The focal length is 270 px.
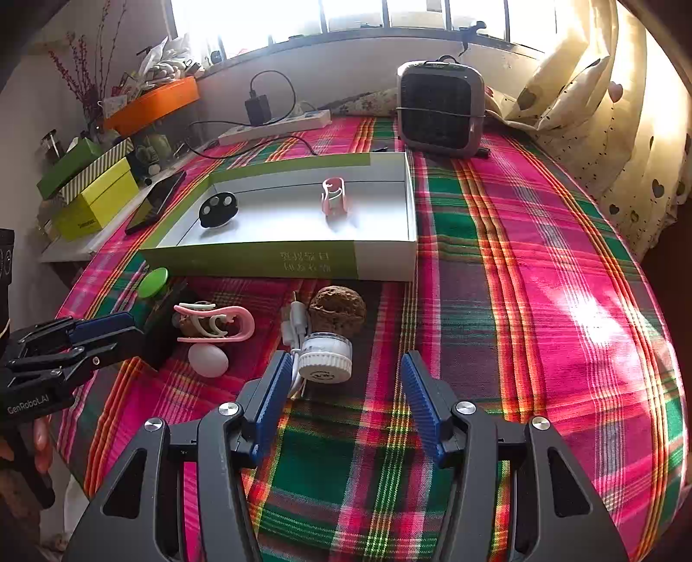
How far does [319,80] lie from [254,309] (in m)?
0.583

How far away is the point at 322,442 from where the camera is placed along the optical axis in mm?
117

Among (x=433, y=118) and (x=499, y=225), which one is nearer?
(x=499, y=225)

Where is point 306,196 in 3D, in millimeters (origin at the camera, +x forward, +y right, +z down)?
(266, -39, -98)

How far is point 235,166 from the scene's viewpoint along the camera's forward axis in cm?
38.0

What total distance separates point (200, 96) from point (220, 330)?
0.738 meters

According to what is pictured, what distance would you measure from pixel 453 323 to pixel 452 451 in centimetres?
10.1

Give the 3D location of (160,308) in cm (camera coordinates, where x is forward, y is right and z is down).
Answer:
(15.7, -13.0, 1.3)

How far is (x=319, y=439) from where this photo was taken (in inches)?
4.63

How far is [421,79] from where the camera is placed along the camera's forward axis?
244 millimetres

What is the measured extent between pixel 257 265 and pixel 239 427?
0.433ft

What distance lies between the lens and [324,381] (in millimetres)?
132

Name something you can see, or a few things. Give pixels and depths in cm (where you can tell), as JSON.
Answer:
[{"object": "orange tray", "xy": [151, 103], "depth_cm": 36.6}, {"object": "striped green box", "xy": [97, 170]}, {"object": "bright window", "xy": [389, 15]}, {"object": "plaid cloth", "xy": [540, 241], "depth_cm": 18.7}, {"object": "white jar", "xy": [325, 356], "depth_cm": 12.3}, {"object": "small grey heater", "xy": [440, 108], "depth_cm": 25.9}]

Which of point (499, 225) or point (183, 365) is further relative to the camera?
point (499, 225)

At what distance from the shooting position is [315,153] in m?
0.346

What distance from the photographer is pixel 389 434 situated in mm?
115

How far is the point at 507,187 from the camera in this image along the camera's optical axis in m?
0.250
